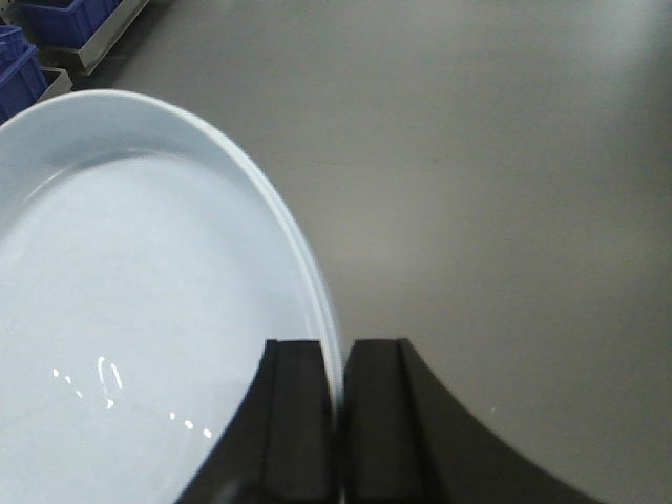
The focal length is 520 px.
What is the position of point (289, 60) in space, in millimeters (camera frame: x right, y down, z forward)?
(-98, -372, 1109)

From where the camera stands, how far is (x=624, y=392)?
111.8 cm

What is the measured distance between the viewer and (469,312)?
4.327 ft

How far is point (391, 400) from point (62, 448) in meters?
0.129

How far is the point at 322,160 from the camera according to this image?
182.5cm

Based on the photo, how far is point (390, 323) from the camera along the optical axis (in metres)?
1.340

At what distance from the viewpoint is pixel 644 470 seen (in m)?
1.014

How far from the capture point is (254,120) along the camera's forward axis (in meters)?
1.094

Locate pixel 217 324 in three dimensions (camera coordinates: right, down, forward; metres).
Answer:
(-0.036, 0.028, 0.159)

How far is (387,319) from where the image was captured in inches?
53.16

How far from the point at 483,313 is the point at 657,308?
394 mm

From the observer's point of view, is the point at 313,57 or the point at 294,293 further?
the point at 313,57

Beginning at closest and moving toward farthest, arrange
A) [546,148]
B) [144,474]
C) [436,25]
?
[144,474] < [546,148] < [436,25]

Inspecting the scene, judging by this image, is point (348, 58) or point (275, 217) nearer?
point (275, 217)

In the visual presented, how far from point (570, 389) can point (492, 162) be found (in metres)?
0.781

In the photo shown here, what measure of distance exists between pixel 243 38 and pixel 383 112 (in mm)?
936

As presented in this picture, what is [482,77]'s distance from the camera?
2017mm

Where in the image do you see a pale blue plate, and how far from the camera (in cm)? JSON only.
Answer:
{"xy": [137, 315], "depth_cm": 17.3}
